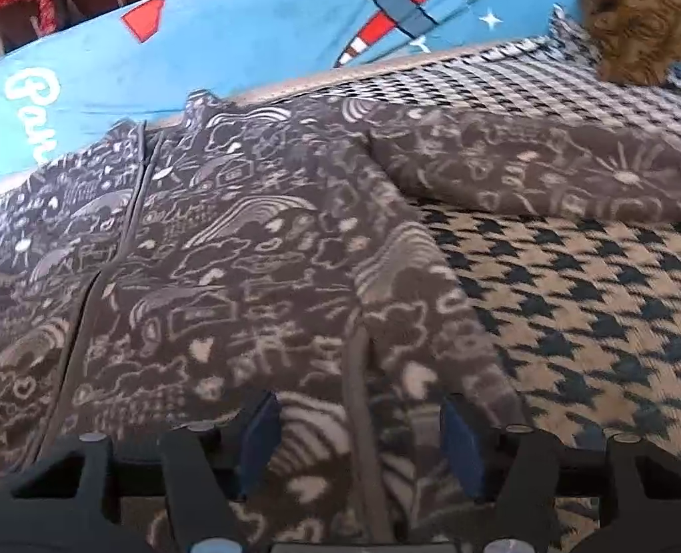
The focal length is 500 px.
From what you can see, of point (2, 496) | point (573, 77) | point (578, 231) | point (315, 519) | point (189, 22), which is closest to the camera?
point (2, 496)

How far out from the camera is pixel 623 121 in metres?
0.315

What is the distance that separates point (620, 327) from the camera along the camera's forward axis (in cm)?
17.4

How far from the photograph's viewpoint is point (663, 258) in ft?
0.638

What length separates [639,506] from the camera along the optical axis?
56 millimetres

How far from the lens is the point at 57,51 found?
1.662 ft

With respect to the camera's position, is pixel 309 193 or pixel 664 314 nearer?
pixel 664 314

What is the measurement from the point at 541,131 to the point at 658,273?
13.3 cm

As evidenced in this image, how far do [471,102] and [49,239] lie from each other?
36.6 cm

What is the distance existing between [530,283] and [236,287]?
13.5 centimetres

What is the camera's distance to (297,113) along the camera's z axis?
396mm

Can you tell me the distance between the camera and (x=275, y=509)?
14.0 cm

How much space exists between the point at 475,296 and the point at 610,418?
79 millimetres

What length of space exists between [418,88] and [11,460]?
438 mm

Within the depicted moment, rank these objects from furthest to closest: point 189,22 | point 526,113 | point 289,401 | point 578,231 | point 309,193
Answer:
point 189,22, point 526,113, point 309,193, point 578,231, point 289,401

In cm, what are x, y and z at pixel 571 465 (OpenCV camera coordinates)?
(4.0, 3.3, 7.6)

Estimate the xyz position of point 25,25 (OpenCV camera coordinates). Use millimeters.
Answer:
(-1180, -934, 1398)

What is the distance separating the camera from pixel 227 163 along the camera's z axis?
1.230 feet

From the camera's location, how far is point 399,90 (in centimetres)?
45.5

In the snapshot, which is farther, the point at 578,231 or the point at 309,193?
the point at 309,193

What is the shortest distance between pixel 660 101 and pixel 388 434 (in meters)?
0.372

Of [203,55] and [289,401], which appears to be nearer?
[289,401]

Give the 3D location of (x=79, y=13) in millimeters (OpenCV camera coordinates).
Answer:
(-905, -907, 1364)
